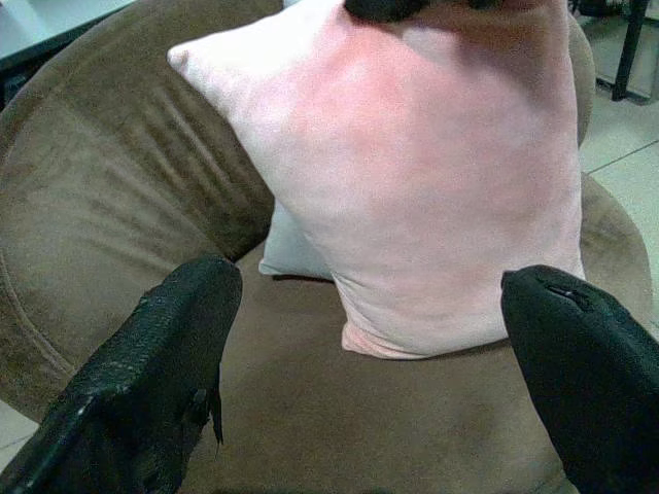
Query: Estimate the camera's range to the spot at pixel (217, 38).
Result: 0.360 m
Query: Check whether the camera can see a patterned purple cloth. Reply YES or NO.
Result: NO
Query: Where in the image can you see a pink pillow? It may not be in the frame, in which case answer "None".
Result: (432, 185)
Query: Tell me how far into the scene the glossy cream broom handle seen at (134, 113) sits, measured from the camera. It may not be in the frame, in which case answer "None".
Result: None
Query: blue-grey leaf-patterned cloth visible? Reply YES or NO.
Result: NO
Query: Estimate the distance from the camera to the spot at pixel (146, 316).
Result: 0.069 m
